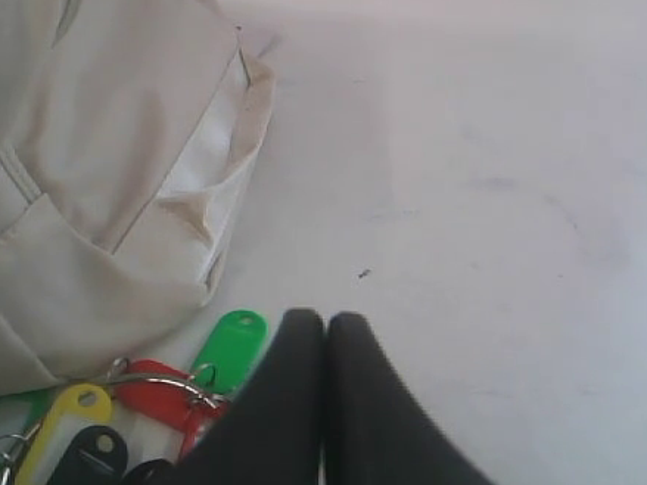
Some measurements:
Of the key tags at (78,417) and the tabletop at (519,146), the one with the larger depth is the tabletop.
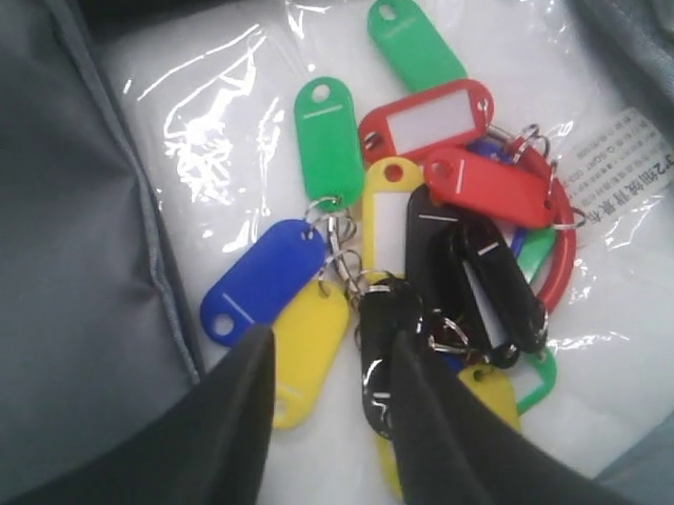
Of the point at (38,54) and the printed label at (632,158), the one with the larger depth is the printed label at (632,158).
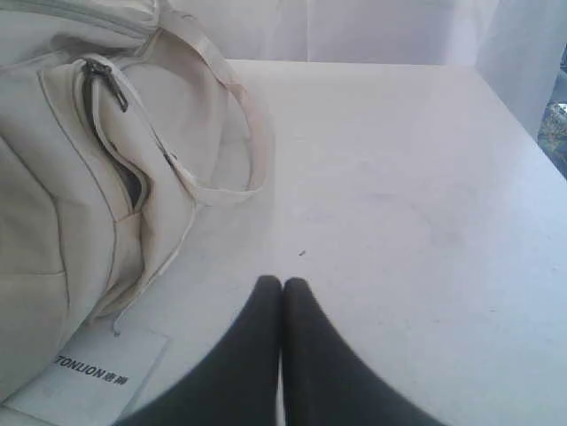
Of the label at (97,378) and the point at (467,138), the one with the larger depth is the point at (467,138).
